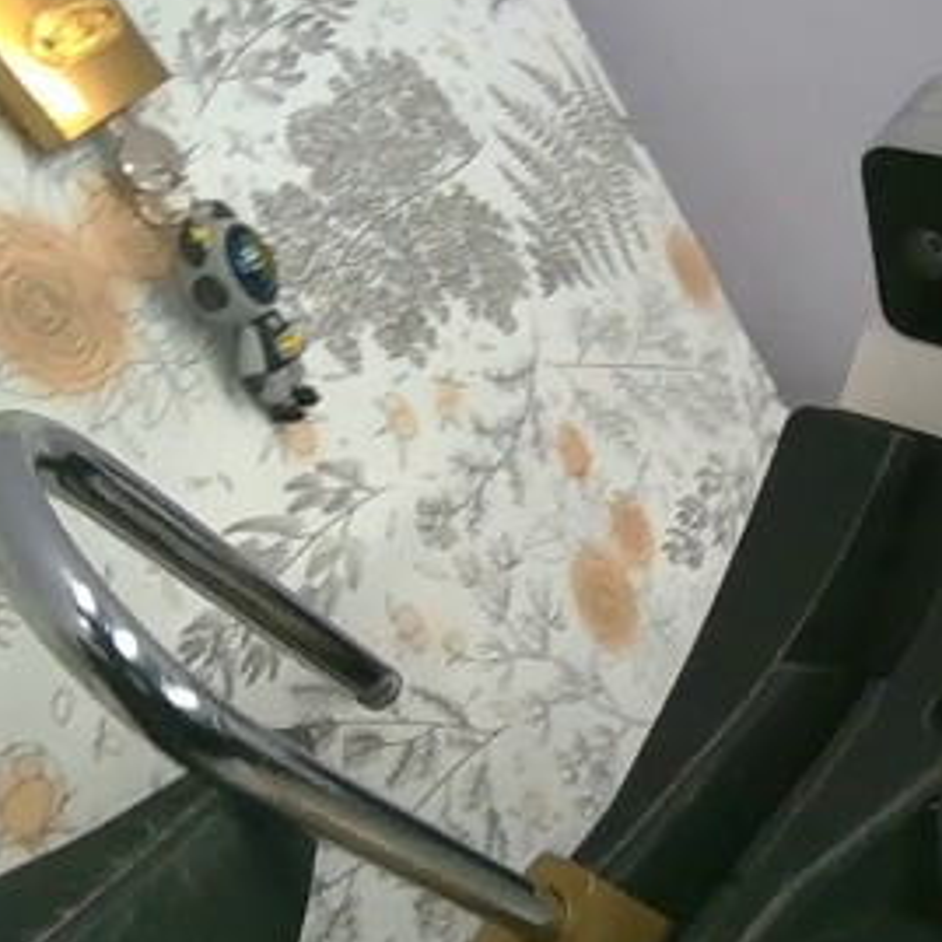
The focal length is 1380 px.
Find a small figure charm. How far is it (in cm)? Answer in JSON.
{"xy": [225, 271], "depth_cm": 34.4}
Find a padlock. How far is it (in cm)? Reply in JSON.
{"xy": [40, 26], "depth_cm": 32.3}
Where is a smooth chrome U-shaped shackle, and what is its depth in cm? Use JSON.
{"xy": [250, 747], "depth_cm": 12.6}
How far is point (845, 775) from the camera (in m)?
0.20
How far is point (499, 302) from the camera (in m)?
0.49
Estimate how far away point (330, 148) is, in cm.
43.1
